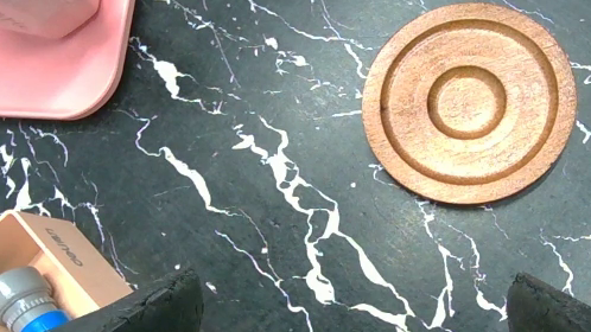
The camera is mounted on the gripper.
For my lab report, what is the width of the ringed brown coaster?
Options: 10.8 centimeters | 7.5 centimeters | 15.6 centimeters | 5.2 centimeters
10.8 centimeters
